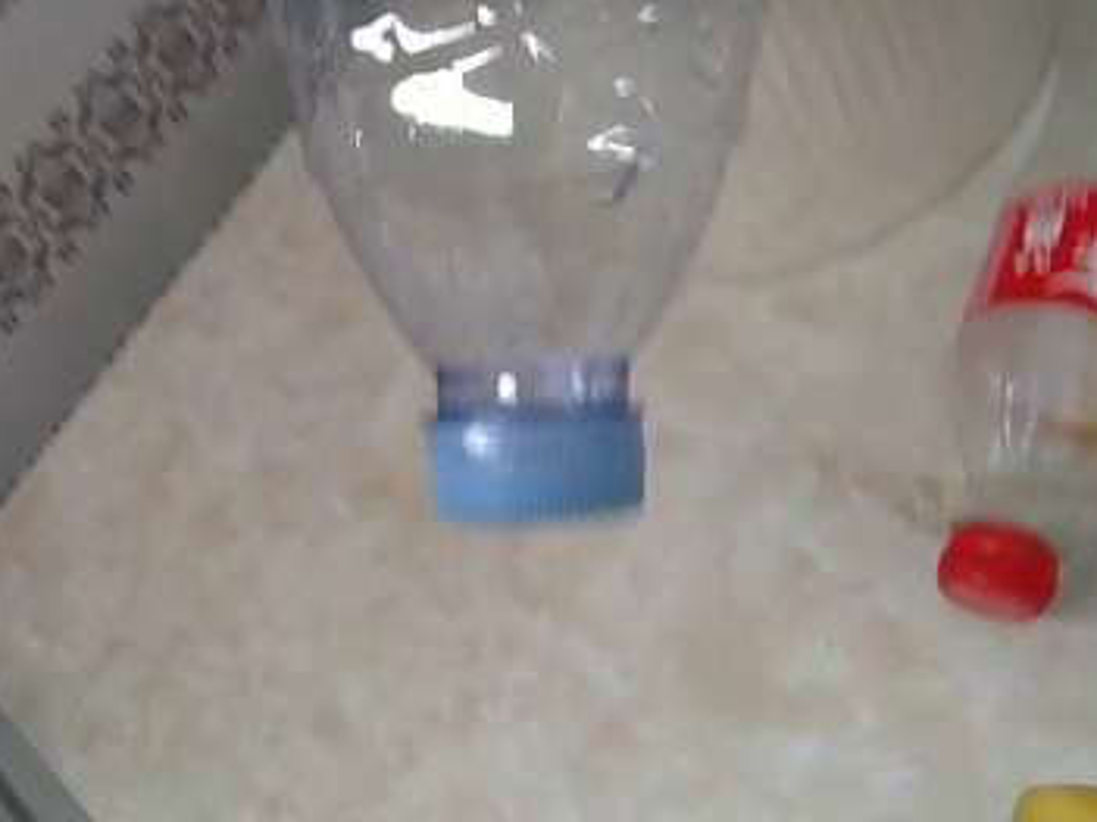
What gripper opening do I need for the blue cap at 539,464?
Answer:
around 1.5 cm
